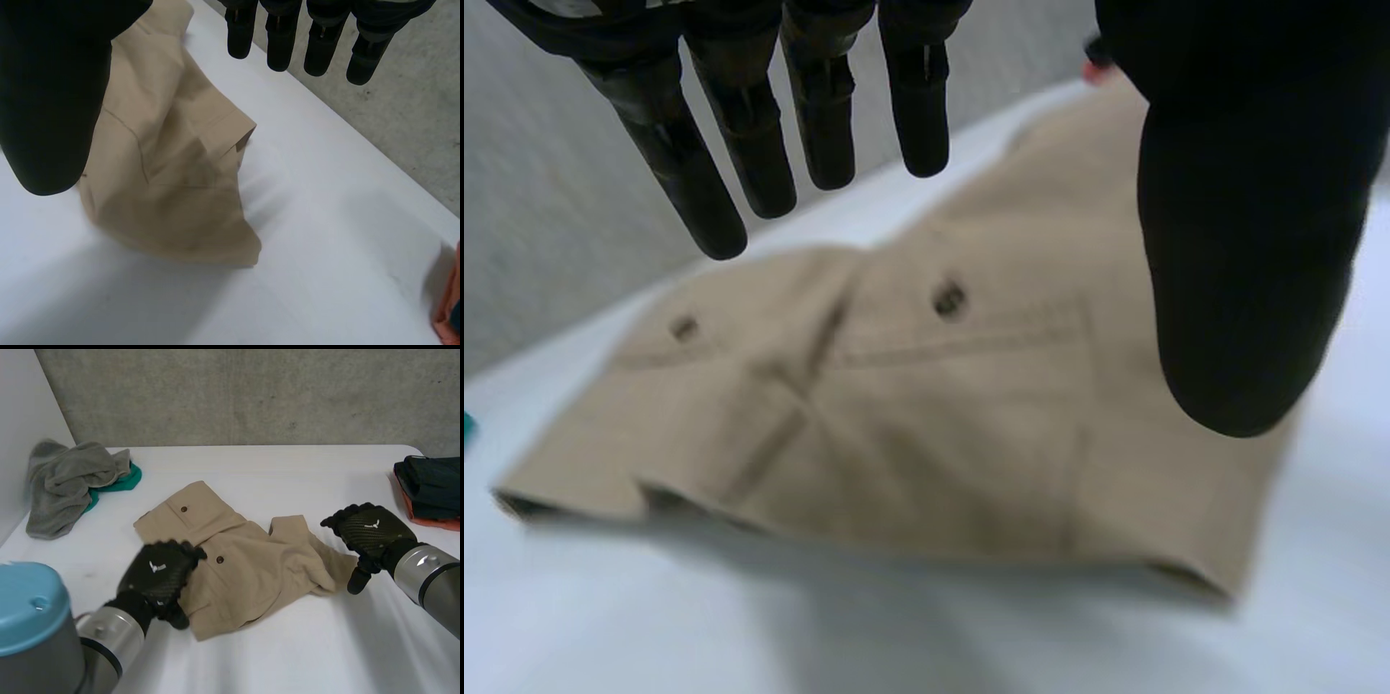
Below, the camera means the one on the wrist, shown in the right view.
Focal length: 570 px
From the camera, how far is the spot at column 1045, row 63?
0.961 m
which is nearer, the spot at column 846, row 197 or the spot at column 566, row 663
the spot at column 566, row 663
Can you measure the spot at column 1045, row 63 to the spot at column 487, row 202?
0.827 m
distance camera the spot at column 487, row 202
0.599 m
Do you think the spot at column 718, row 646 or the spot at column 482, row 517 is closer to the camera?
the spot at column 718, row 646
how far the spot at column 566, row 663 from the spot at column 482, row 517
0.164 m
